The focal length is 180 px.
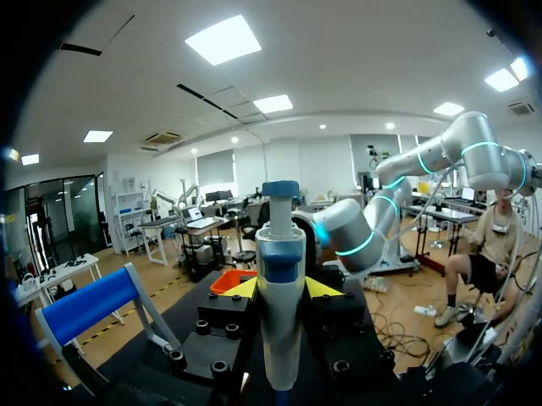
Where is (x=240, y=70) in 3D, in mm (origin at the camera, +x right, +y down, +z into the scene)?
(-489, -1733, 1664)

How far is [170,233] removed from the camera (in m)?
4.368

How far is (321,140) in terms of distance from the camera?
4959 millimetres

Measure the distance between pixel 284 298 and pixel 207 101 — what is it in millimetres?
3050

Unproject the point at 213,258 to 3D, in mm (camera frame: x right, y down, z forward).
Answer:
(-1039, 738, 2632)

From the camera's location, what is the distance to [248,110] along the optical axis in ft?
9.781

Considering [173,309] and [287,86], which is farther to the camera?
[287,86]

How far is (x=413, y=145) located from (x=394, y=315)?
552.2 cm

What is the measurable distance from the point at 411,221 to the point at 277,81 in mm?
4370

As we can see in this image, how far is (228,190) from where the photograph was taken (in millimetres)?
5707

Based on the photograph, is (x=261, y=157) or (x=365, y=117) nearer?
(x=365, y=117)

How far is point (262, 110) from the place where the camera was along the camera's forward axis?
2970mm

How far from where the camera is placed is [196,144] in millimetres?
4146

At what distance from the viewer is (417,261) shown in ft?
5.744

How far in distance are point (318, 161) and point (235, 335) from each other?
5346 mm

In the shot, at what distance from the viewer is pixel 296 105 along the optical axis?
2.965 meters

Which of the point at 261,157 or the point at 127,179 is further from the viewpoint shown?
the point at 261,157

